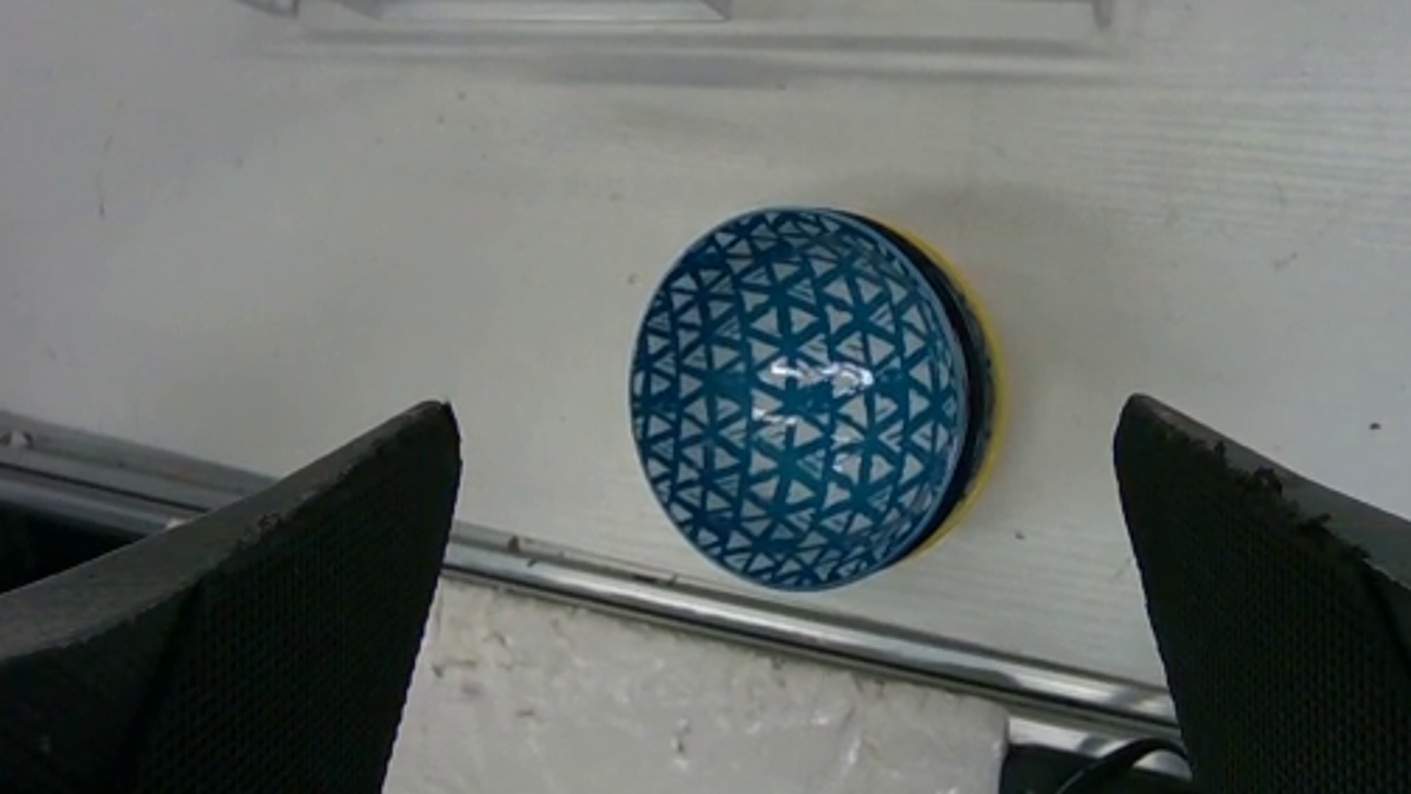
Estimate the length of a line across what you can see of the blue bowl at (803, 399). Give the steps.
True size ≈ 11.5 cm
Edges: (800, 209), (800, 590)
Apparent size = 590 - 209 = 381 px
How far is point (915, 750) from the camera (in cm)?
39.3
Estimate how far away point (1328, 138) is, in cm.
36.8
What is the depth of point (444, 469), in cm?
14.1
